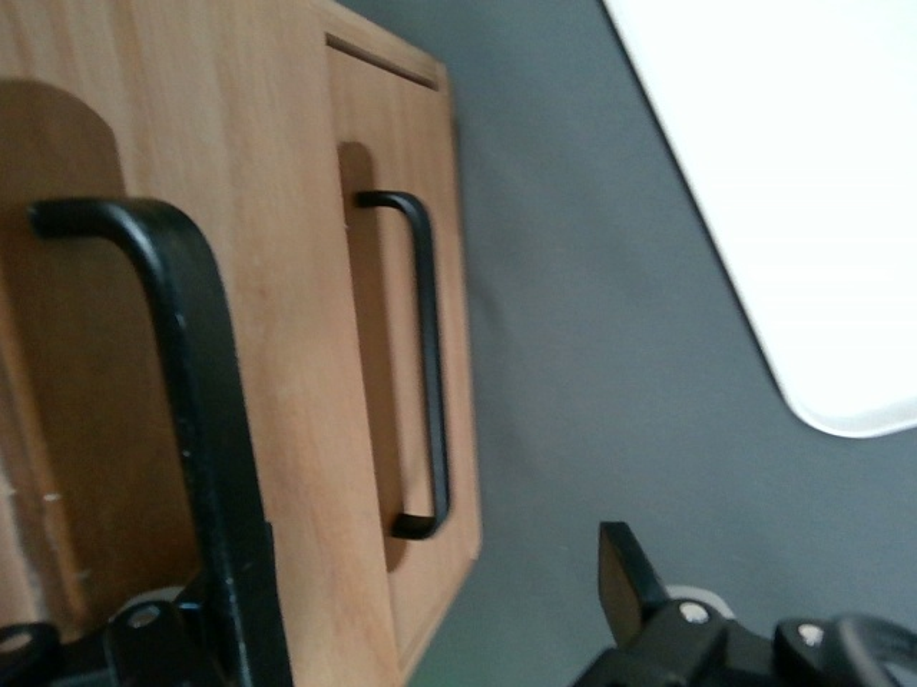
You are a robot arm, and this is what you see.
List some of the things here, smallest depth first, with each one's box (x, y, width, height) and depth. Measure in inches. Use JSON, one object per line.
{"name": "wooden cabinet", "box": [0, 0, 480, 686], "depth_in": 6.7}
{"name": "white tray", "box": [605, 0, 312, 437], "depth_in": 11.5}

